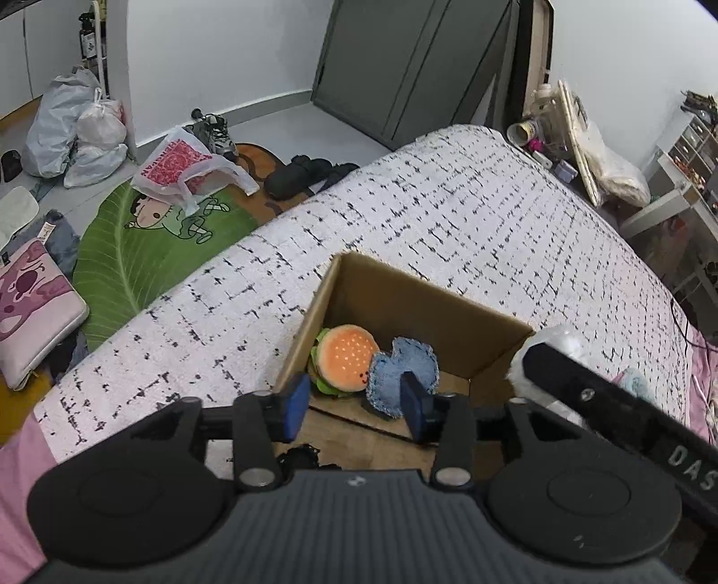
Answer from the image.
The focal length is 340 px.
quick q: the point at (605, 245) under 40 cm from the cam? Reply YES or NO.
NO
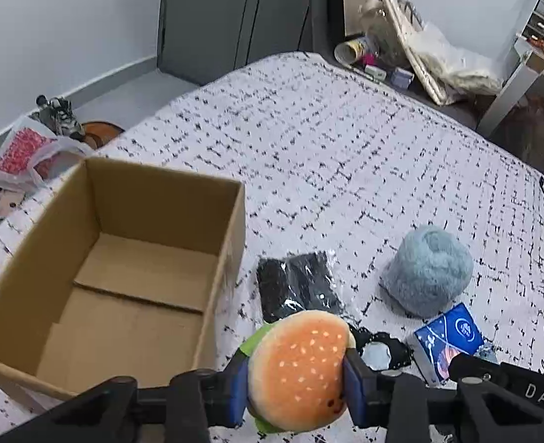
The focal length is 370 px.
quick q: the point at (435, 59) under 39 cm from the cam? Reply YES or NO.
NO
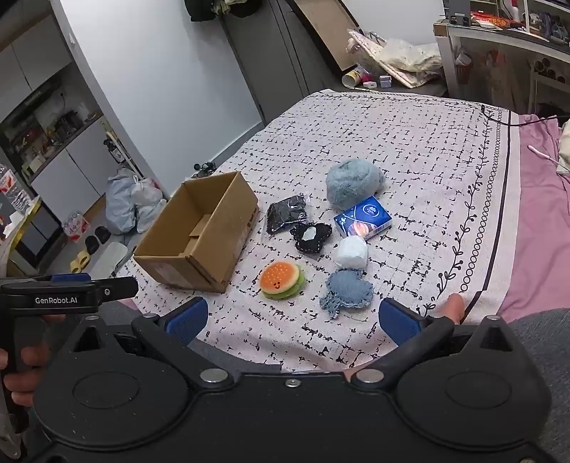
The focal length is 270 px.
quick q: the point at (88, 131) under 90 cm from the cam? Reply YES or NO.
NO
